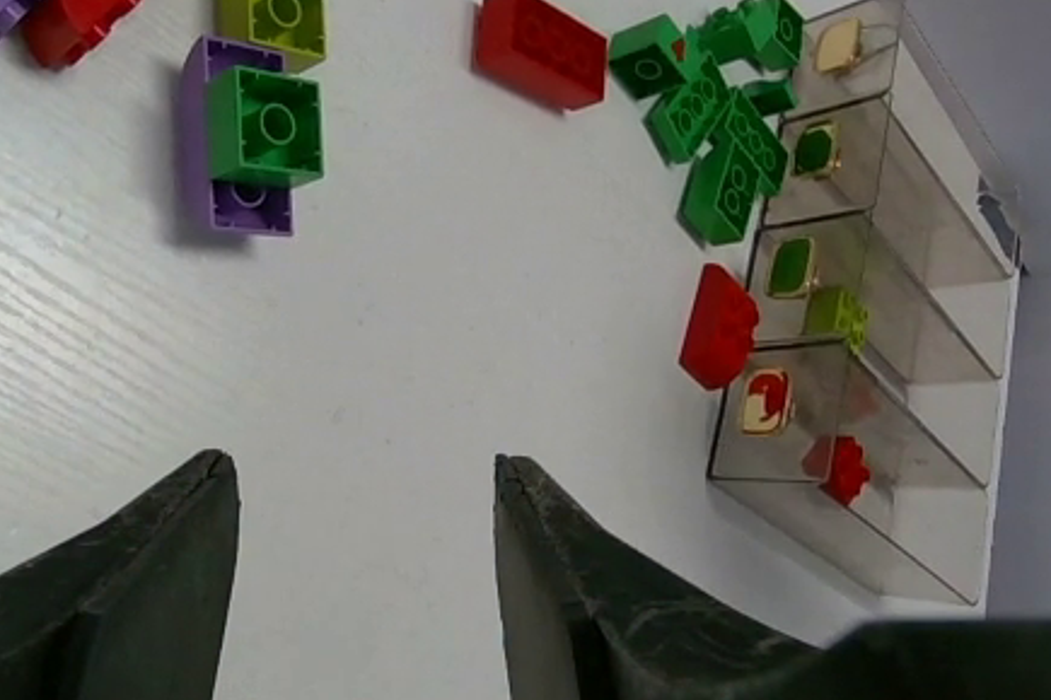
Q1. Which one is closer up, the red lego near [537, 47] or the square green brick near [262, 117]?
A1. The square green brick

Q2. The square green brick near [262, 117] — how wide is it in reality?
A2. About 3.6 cm

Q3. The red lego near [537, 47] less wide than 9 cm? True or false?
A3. True

